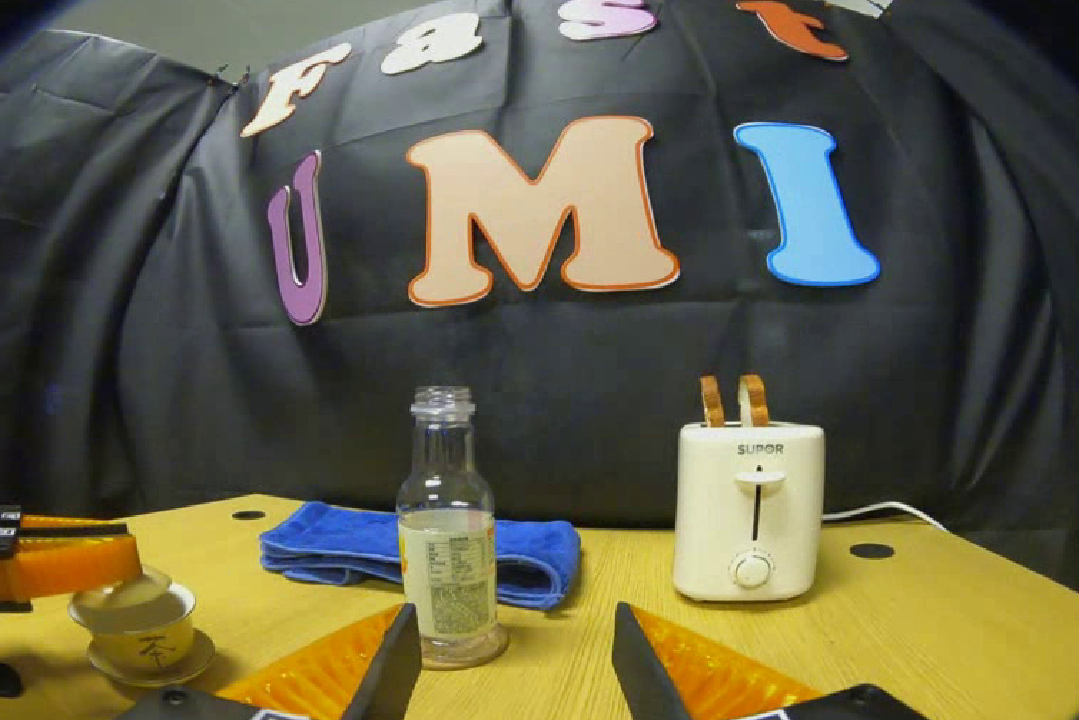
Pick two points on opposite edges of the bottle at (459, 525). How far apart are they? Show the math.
Physical size ≈ 5.8 cm
Edges: (398, 532), (494, 522)
Apparent size = √((494 − 398)² + (532 − 522)²) = 97 px
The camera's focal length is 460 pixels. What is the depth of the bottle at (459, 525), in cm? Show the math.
Depth = focal length × physical size / apparent size = 460 × 5.8 / 97 = 27.5 cm
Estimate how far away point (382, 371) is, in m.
0.660
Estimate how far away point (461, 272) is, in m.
0.603
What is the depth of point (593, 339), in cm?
57.6
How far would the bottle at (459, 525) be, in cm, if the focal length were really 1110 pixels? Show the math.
Depth = focal length × physical size / apparent size = 1110 × 5.8 / 97 = 66.4 cm
